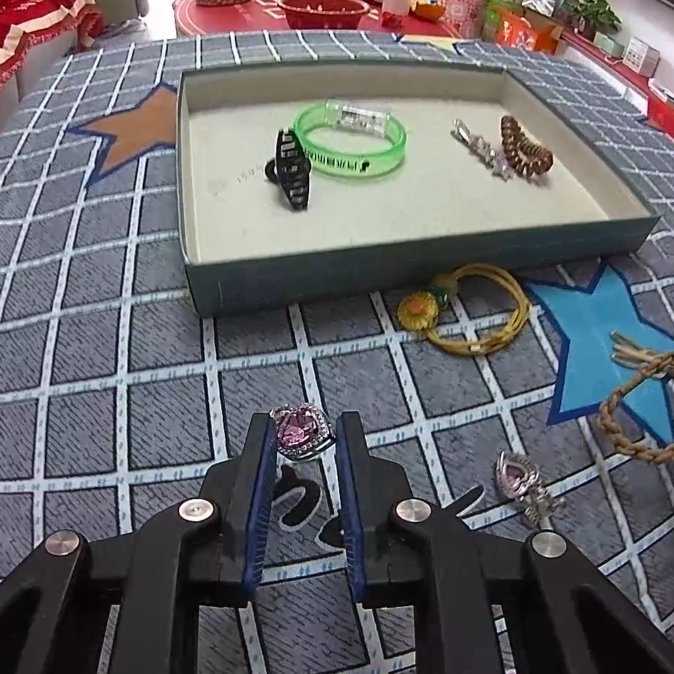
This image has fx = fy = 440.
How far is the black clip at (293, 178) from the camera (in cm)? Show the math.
Physical size ≈ 3.8 cm
Opposite edges: (275, 144), (308, 204)
Size in the image = √((308 - 275)² + (204 - 144)²) = 68 px
Distance = focal length · physical size / size in the image = 440 · 3.8 / 68 = 24.6 cm
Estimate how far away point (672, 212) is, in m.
0.283
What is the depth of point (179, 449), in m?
0.159
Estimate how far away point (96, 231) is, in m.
0.229
